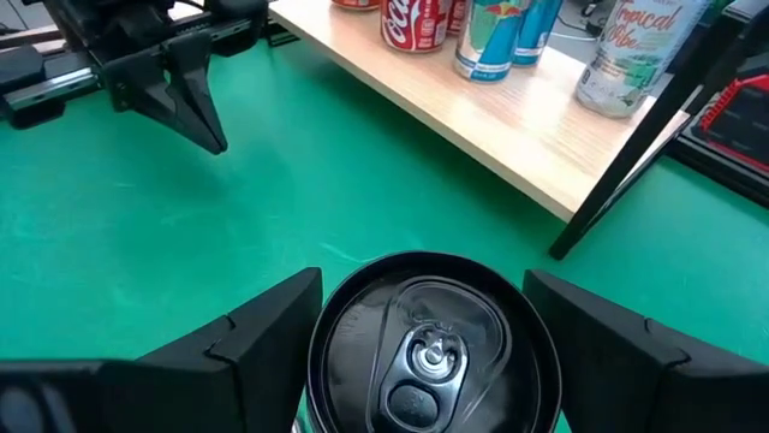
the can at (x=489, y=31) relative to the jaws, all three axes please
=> Right by 7.3 centimeters, up by 8.8 centimeters, forward by 26.5 centimeters.
